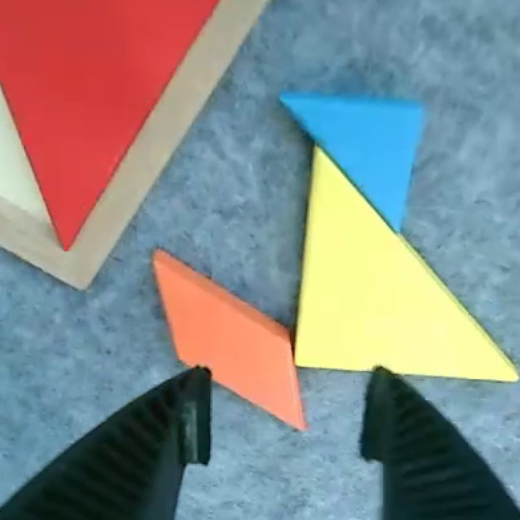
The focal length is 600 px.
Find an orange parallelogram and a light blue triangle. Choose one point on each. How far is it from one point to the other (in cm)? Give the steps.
Orange parallelogram: pixel (234, 339), depth ≈ 17.6 cm
Light blue triangle: pixel (367, 138), depth ≈ 14.7 cm
Offset in the image plane ≈ 6.2 cm
Depth offset = 17.6 - 14.7 = 2.9 cm
Distance = √(offset in the image plane² + depth offset²) = √(6.2² + 2.9²) = 6.8 cm
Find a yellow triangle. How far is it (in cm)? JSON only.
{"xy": [381, 293], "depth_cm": 16.5}
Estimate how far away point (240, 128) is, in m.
0.155
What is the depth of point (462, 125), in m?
0.152
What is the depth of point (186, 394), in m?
0.108
